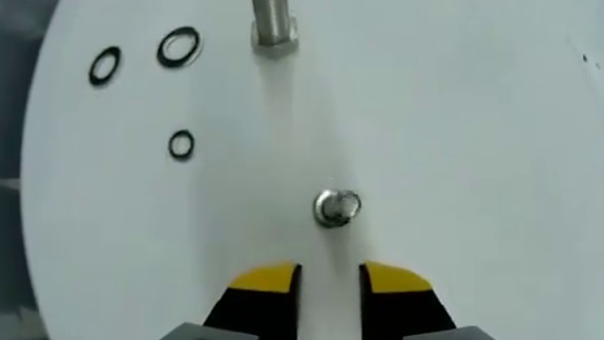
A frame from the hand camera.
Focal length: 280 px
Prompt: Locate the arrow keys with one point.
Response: No arrow keys in this image

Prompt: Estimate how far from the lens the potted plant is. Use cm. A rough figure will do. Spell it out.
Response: No potted plant in this image

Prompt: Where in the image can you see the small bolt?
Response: (336, 205)

